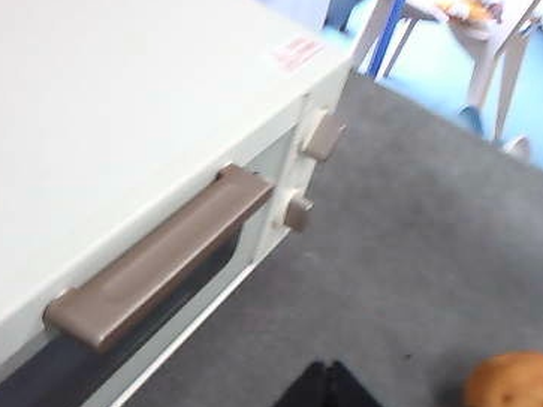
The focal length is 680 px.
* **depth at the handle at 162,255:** 0.30 metres
